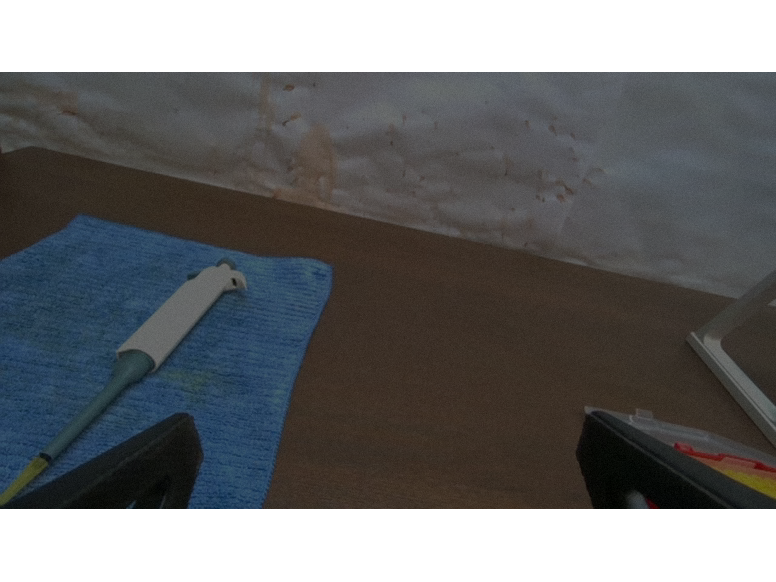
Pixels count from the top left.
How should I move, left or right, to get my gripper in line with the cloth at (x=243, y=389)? Easy: left.
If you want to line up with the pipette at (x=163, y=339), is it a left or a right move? From what I can see, left.
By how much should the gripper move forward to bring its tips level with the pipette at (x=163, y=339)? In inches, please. Still 6.9 inches.
